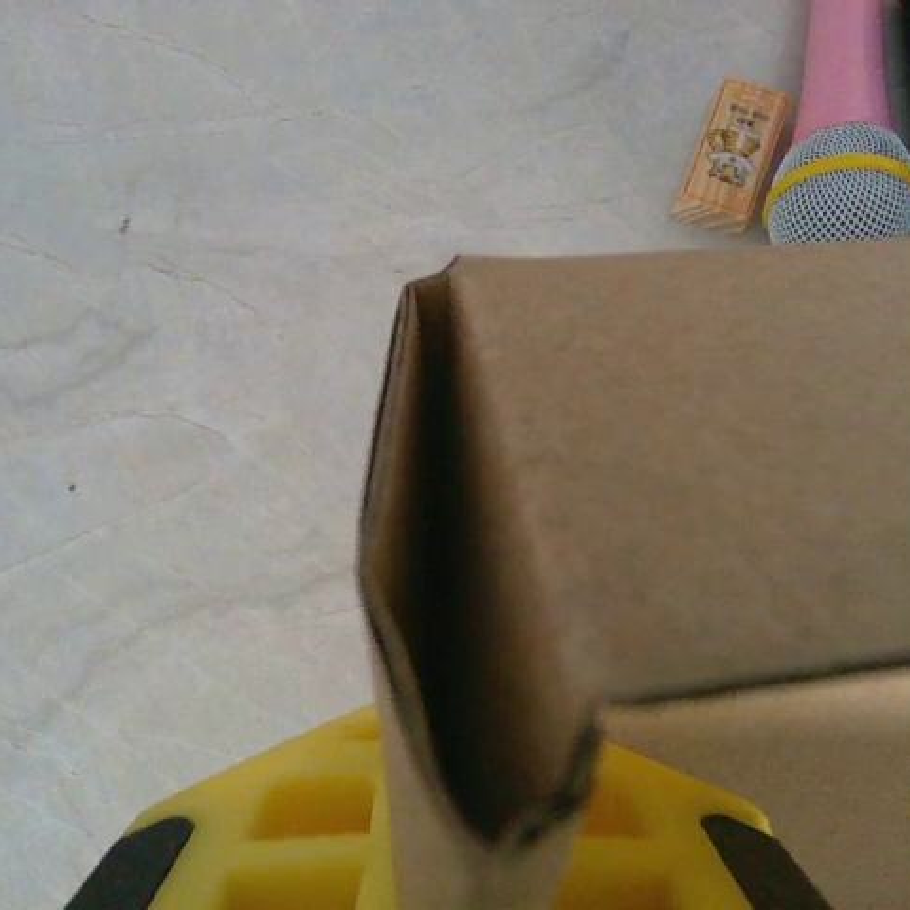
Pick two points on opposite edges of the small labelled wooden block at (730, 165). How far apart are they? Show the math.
True span ≈ 6.3 cm
Edges: (708, 226), (760, 86)
Span in the image = √((760 − 708)² + (226 − 86)²) = 149 px
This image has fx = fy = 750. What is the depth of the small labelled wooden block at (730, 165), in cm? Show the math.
Depth = focal length × true span / span in the image = 750 × 6.3 / 149 = 31.7 cm
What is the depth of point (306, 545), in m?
0.288
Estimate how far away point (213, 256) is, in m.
0.313
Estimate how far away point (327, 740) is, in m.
0.078
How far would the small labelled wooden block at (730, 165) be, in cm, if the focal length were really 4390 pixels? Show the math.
Depth = focal length × true span / span in the image = 4390 × 6.3 / 149 = 185.6 cm
